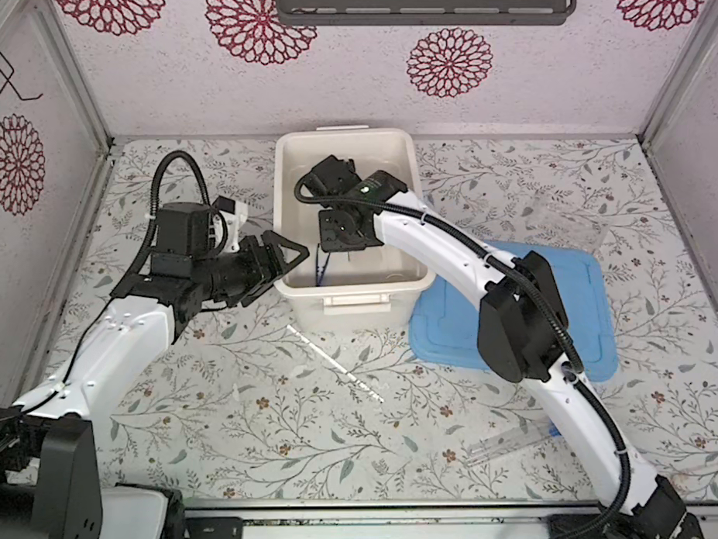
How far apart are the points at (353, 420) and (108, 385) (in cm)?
46.0
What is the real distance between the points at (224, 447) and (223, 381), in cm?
9.9
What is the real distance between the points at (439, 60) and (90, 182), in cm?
77.6
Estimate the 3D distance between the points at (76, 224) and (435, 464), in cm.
82.0
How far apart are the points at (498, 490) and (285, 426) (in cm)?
31.5
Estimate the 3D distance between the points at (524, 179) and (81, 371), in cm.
91.9
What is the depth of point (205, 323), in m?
0.970
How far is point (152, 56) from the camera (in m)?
1.121
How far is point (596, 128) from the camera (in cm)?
127.8
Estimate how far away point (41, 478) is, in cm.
42.0
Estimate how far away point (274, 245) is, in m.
0.777
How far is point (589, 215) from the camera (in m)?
1.118
